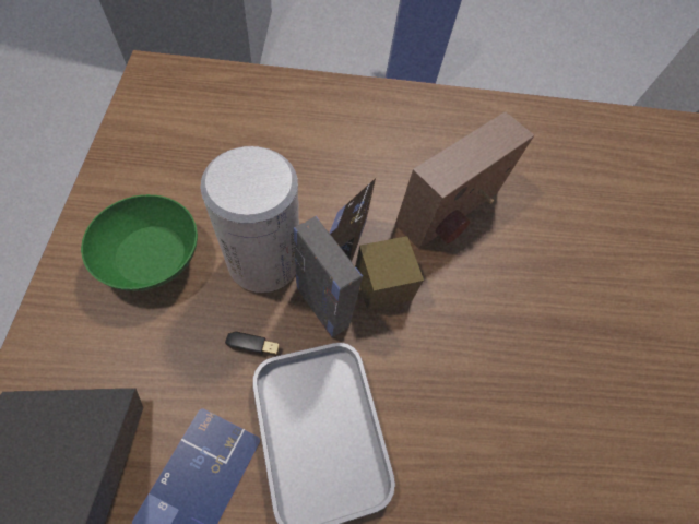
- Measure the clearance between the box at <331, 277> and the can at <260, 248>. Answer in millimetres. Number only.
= 7
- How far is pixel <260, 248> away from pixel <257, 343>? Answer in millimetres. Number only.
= 87
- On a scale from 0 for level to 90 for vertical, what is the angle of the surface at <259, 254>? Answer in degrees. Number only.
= 90
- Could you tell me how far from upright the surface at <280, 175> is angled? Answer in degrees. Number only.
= 90
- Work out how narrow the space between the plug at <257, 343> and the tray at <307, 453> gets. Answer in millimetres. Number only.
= 5
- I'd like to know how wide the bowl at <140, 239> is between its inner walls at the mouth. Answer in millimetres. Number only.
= 90
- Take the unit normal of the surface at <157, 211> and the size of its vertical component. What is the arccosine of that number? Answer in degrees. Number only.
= 56
